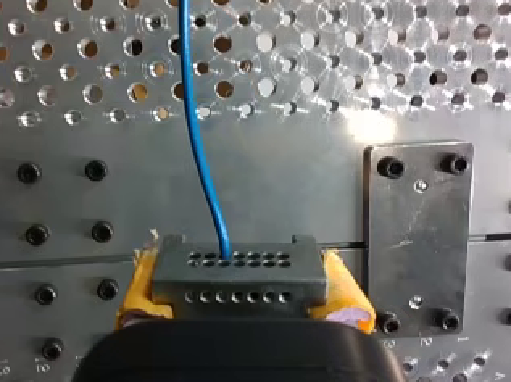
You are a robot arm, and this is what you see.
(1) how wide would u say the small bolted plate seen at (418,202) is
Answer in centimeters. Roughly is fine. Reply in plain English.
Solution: To grasp the small bolted plate seen at (418,202), the gripper must open about 5 cm.
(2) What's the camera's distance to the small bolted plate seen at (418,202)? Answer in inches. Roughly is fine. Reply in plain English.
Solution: The small bolted plate seen at (418,202) has a depth from the camera of 9 in.
